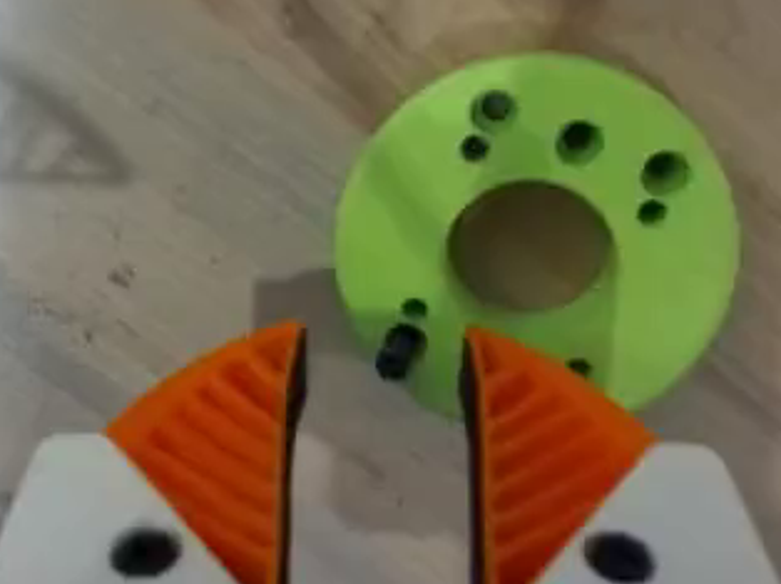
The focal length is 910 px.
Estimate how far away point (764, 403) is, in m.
0.224
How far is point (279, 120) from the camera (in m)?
0.222
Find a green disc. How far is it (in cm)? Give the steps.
Pixel: (531, 120)
Edge pixels: (336, 240), (736, 224)
Size in the image = √((736 − 336)² + (240 − 224)²) = 400 px
Physical size ≈ 8.5 cm
Distance from the camera = focal length × physical size / size in the image = 910 × 8.5 / 400 = 19.3 cm
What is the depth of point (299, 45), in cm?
21.4
